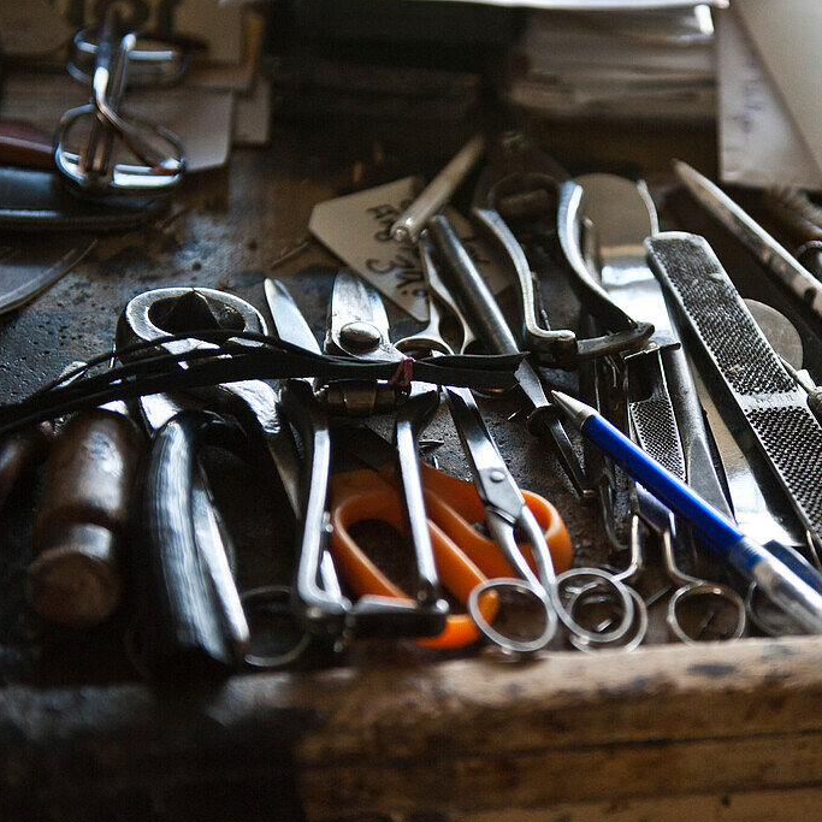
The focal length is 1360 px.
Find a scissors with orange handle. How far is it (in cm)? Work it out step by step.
Pixel: (447, 542)
Opposite edges: (333, 515), (566, 568)
Size in the image = sqrt((566 - 333)**2 + (568 - 515)**2) = 239 px
True size ~ 8.5 cm
Depth = focal length * true size / size in the image = 1360 * 8.5 / 239 = 48.4 cm
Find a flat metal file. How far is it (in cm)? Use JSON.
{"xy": [787, 435], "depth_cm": 53.8}
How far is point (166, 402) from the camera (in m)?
0.510
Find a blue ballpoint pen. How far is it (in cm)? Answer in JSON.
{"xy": [717, 527], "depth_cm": 47.9}
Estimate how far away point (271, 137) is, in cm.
76.2
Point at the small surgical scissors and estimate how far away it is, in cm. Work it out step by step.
Pixel: (530, 533)
Opposite edges: (445, 390), (575, 645)
Size in the image = sqrt((575 - 445)**2 + (645 - 390)**2) = 286 px
True size ~ 9.9 cm
Depth = focal length * true size / size in the image = 1360 * 9.9 / 286 = 47.1 cm
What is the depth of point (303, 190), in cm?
71.7
